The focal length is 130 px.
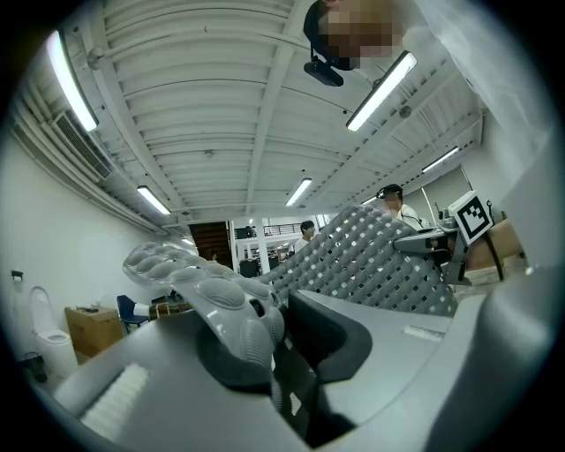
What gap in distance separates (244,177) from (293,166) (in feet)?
3.324

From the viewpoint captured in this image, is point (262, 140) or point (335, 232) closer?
point (335, 232)

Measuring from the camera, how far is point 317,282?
0.295 meters

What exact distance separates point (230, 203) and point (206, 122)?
228.7 cm

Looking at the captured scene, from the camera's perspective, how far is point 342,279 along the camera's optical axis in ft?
0.875

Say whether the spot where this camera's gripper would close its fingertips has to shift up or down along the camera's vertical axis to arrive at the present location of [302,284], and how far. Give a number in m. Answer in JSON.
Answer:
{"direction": "down", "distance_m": 0.094}

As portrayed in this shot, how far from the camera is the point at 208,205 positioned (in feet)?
10.826

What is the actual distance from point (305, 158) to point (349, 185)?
2.046 m

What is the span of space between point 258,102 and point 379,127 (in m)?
1.959

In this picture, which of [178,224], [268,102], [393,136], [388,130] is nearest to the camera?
[268,102]

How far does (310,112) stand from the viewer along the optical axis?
1.406m

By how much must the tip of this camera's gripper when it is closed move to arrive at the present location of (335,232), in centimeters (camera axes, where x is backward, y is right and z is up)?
(-21.6, 12.9, 3.4)

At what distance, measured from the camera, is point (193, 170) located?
2001 mm

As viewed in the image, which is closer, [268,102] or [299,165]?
[268,102]

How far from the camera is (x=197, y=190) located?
2.565m

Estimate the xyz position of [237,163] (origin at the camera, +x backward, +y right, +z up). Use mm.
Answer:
(-2133, -787, 1071)

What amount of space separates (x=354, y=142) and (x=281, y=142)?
133.2cm

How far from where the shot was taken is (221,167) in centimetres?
211.0

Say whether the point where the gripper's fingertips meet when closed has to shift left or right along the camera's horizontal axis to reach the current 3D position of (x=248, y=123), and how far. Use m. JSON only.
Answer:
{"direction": "left", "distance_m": 0.440}

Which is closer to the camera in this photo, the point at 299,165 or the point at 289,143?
the point at 289,143

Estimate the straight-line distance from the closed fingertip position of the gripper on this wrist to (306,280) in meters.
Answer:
0.223

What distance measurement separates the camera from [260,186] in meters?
2.998

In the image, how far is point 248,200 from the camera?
3.191 meters

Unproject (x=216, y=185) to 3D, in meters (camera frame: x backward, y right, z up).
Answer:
(-2.600, -1.389, 0.837)

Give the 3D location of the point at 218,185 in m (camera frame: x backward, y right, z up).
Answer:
(-2.612, -1.354, 0.838)

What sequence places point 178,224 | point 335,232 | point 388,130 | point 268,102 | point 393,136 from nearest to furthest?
point 335,232, point 268,102, point 388,130, point 393,136, point 178,224

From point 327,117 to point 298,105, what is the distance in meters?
0.477
